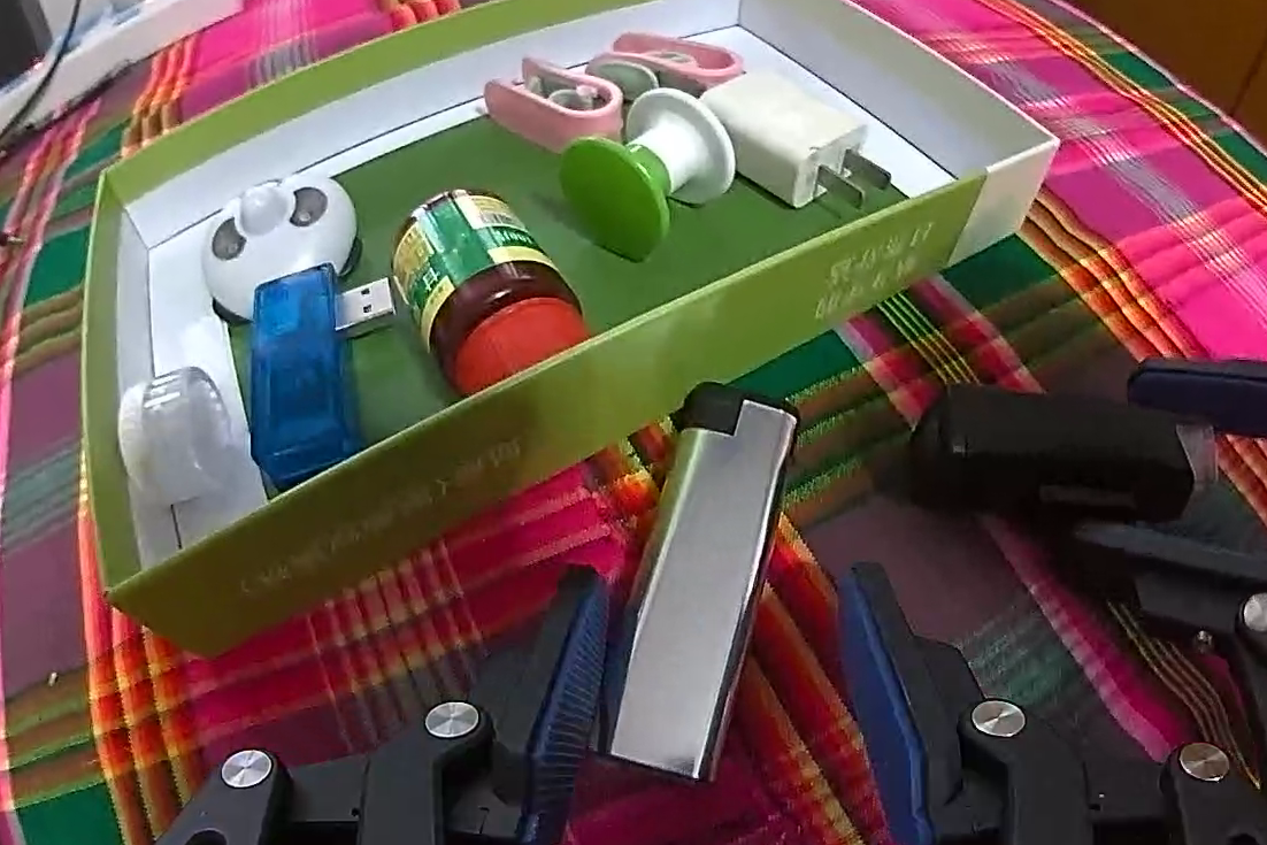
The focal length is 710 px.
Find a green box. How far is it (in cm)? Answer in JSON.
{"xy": [751, 276], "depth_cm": 12.8}
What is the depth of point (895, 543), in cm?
13.8
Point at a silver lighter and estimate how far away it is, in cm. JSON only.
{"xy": [680, 644], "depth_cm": 11.3}
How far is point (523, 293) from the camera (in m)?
0.126
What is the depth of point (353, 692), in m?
0.111
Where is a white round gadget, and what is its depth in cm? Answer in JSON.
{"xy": [277, 229], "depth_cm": 14.9}
